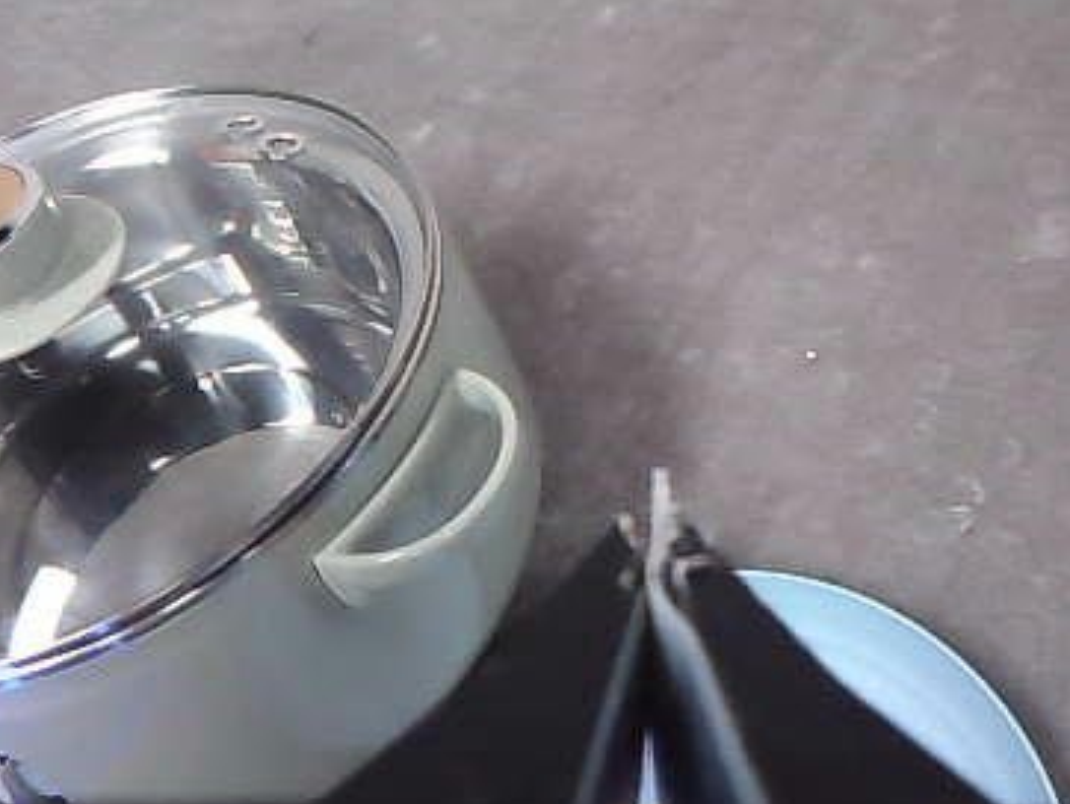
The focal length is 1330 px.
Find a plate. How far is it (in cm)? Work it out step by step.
Position in the image: (926, 699)
Edges: (776, 571), (1056, 793)
Apparent span = sqrt((1056 - 776)**2 + (793 - 571)**2) = 357 px
Physical span ~ 10.6 cm
Distance from the camera = focal length * physical span / apparent span = 1330 * 10.6 / 357 = 39.5 cm
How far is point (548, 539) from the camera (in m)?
0.490
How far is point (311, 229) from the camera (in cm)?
49.4
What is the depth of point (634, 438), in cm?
51.5
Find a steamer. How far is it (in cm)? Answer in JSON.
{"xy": [394, 583], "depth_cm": 37.6}
